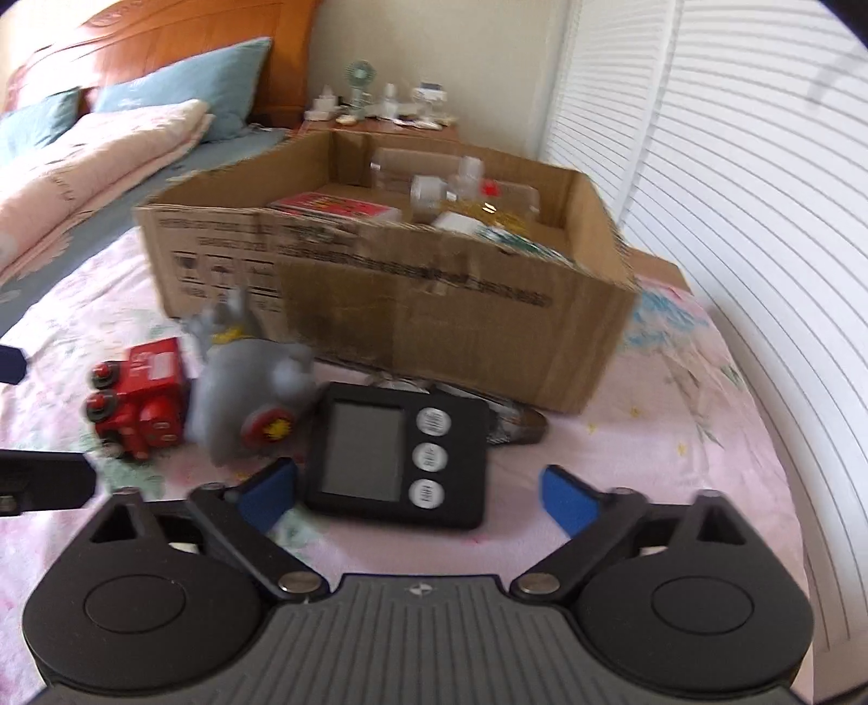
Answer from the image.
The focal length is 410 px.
(1) For an observer opposite the camera and looking at it, does the grey cat toy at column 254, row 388 appear to the left of the black timer?
1. no
2. yes
Solution: 1.
(2) If the image were wrongly displayed as its mirror image, which way would one look from the black timer to find the grey cat toy, right or left?
1. left
2. right
Solution: 2.
(3) To centre the red toy train by extending the frame, which side should I extend, right or left?
1. right
2. left
Solution: 2.
